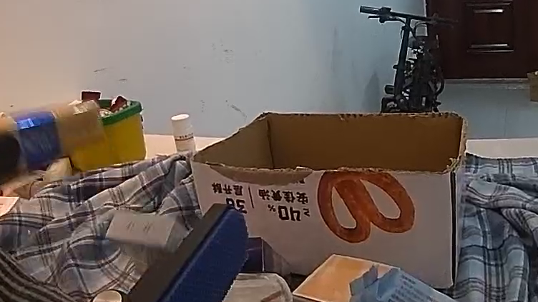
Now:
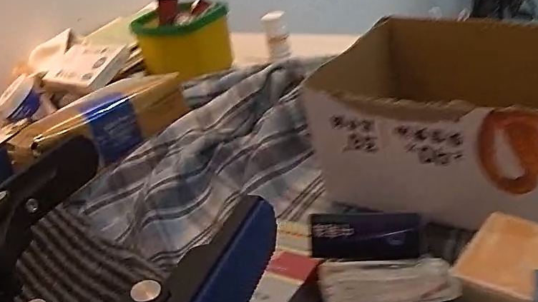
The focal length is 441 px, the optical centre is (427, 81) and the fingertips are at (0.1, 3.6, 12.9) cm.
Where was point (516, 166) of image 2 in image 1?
[351, 218]
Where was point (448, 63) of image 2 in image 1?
[313, 147]
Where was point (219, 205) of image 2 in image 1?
[127, 263]
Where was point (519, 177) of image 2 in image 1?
[355, 227]
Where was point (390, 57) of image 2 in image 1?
[269, 145]
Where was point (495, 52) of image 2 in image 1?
[353, 136]
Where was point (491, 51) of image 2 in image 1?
[349, 136]
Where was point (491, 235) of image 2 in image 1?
[329, 268]
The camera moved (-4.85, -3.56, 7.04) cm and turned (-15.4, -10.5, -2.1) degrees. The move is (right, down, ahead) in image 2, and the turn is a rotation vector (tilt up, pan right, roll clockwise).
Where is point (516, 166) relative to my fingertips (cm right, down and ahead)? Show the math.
In image 1: (351, 218)
Lens distortion: too large to triangulate
Depth by eye ≈ 23.8 cm
Right of the camera ≈ 5.0 cm
Down from the camera ≈ 4.7 cm
Offset = (right, down, depth) - fingertips = (5.0, 4.7, 23.8) - (0.1, 3.6, 12.9) = (4.9, 1.1, 10.9) cm
Between the fingers? no
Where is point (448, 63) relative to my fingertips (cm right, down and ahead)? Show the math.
In image 1: (313, 147)
Lens distortion: too large to triangulate
Depth by eye ≈ 37.1 cm
Right of the camera = (x - centre x) * depth / focal length = (448 - 427) * 37.1 / 441 = 1.8 cm
Down from the camera = (y - centre y) * depth / focal length = (63 - 81) * 37.1 / 441 = -1.5 cm
Offset = (right, down, depth) - fingertips = (1.8, -1.5, 37.1) - (0.1, 3.6, 12.9) = (1.7, -5.1, 24.2) cm
Between the fingers? no
